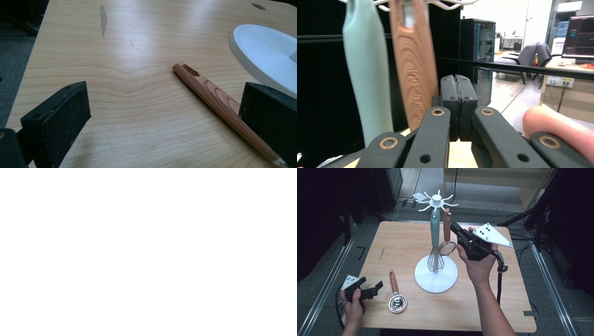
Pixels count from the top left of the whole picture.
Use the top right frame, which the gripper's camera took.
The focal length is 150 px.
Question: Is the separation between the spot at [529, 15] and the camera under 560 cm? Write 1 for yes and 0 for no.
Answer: 1

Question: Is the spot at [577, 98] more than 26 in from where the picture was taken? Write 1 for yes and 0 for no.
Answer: 1

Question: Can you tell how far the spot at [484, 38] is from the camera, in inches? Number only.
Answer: 62.8

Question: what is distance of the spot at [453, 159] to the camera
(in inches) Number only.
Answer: 19.0

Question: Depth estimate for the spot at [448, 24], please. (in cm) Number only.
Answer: 131.1

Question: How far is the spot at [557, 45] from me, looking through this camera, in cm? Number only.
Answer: 304.9

